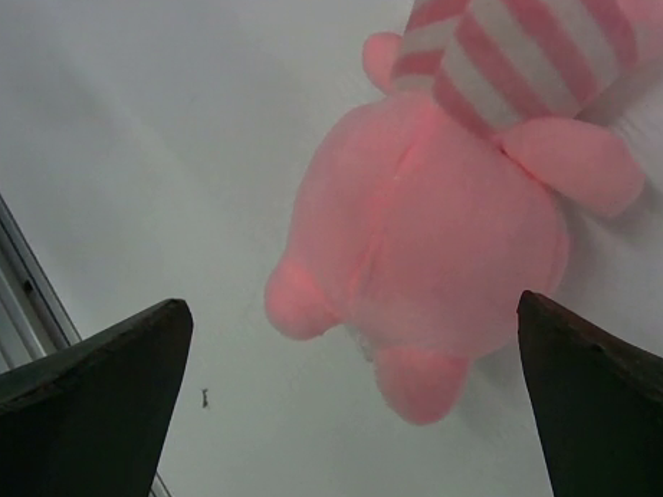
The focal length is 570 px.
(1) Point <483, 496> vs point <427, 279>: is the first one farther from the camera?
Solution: Yes
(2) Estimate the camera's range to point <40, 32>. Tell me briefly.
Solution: Approximately 420 mm.
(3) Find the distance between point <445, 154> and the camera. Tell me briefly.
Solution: Approximately 196 mm.
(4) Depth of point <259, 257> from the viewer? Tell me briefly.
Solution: Somewhere near 330 mm.
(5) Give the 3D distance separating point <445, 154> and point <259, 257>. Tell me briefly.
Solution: It's about 161 mm.
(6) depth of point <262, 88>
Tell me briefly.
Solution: Roughly 321 mm.
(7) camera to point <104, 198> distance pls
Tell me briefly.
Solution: Roughly 396 mm.
